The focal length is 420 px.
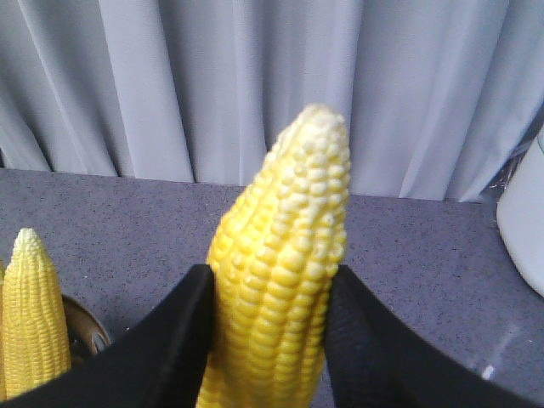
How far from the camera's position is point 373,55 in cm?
54.3

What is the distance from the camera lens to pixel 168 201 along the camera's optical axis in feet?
2.233

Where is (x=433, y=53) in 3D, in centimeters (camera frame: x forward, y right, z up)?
(52.8, 20.2, 17.3)

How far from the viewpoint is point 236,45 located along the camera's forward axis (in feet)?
1.738

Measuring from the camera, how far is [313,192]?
99 millimetres

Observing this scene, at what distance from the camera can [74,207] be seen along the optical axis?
672 millimetres

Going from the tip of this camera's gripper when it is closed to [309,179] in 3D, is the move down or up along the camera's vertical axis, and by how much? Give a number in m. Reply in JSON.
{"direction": "up", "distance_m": 0.033}

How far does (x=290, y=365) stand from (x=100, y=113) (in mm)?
622

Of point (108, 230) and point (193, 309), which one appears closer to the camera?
point (193, 309)

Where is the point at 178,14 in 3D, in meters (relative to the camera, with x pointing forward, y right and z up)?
(0.536, -0.119, 0.226)

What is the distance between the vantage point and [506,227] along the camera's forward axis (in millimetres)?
572

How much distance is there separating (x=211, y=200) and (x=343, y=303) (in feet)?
1.955

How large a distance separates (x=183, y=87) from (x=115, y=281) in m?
0.284

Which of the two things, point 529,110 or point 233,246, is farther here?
point 529,110

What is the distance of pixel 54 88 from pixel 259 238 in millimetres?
594

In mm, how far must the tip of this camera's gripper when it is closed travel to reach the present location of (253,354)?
18

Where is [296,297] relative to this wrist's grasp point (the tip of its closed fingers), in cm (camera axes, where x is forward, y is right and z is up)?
(-1.7, 0.6, 0.4)

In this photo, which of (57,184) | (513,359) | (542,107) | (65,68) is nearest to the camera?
(513,359)

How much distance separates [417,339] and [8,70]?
2.321 ft

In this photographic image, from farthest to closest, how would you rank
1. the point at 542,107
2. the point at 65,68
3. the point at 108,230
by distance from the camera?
the point at 108,230 > the point at 65,68 > the point at 542,107

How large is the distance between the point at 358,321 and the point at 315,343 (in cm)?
2.9

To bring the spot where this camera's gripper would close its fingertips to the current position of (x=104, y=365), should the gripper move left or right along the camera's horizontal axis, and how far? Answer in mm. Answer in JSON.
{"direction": "left", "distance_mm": 27}

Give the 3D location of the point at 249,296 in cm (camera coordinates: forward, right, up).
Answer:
(10.4, -0.5, -2.6)

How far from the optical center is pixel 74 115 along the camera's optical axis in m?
0.630

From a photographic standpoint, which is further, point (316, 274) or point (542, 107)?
point (542, 107)

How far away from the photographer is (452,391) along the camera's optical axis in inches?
2.45

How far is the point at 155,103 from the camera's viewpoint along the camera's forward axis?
60.2 cm
